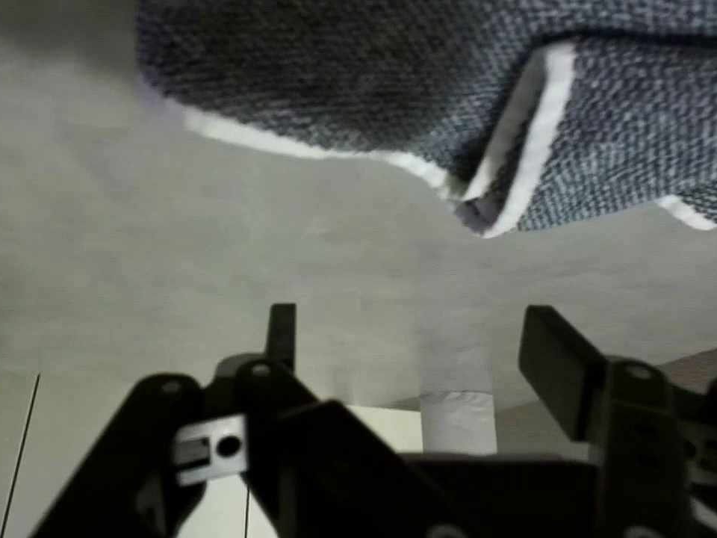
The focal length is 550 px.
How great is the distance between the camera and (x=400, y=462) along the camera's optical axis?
87 mm

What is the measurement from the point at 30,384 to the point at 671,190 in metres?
2.030

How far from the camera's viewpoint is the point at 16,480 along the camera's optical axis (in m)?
1.662

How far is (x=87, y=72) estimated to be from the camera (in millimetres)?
210

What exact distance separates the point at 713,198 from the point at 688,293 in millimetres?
213

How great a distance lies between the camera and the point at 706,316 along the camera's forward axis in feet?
1.530

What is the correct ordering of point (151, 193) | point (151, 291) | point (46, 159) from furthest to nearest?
point (151, 291), point (151, 193), point (46, 159)

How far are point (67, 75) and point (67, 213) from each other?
11.8cm

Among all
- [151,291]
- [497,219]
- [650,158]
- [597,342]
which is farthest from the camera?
[597,342]

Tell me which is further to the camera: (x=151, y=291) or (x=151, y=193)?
(x=151, y=291)

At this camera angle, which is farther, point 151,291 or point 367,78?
point 151,291

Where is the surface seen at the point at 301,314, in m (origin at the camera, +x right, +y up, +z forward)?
(-0.048, -0.038, 0.453)

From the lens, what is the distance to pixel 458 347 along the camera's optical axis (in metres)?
0.542

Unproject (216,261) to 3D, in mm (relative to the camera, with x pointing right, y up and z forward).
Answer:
(-96, 5, 366)

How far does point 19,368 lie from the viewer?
0.598m

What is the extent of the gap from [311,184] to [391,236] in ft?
0.239

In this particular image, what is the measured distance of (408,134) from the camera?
0.643ft

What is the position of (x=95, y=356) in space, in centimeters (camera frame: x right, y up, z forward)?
(-27.6, -9.2, 55.5)

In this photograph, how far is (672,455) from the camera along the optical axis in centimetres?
9.2

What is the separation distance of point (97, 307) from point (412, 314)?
0.854 feet

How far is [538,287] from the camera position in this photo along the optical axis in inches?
16.22

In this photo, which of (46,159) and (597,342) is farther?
(597,342)

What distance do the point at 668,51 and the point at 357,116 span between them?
94mm
